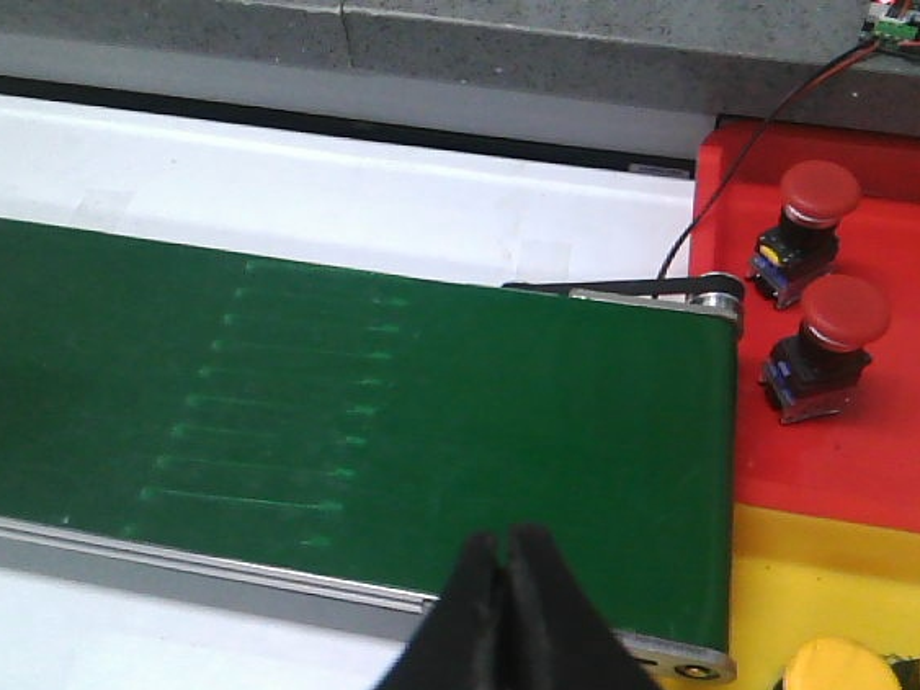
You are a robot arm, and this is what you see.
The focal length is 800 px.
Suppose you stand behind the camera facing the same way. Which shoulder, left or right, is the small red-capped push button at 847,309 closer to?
right

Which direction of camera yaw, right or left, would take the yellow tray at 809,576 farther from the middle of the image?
left

